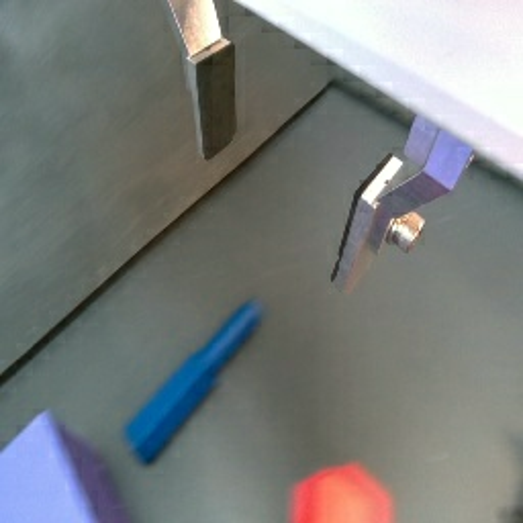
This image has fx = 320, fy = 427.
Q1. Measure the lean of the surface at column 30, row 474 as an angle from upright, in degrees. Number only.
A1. 89

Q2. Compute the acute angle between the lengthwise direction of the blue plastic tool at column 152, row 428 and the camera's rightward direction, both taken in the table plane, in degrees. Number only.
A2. 45

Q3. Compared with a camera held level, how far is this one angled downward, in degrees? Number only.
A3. 52

